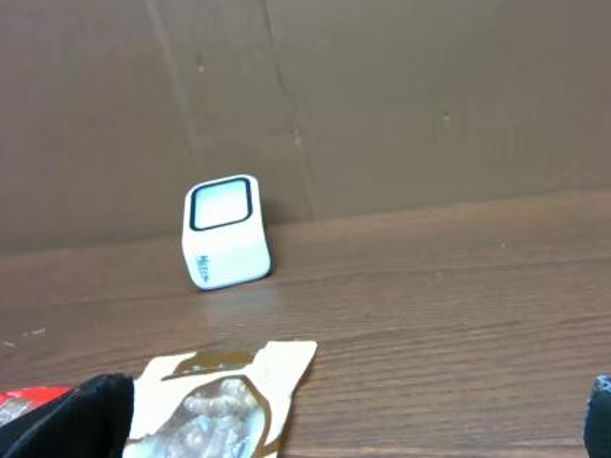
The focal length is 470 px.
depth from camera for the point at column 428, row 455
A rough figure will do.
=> 29 cm
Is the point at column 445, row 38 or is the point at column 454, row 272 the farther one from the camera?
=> the point at column 445, row 38
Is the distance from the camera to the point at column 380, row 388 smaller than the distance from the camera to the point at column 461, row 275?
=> yes
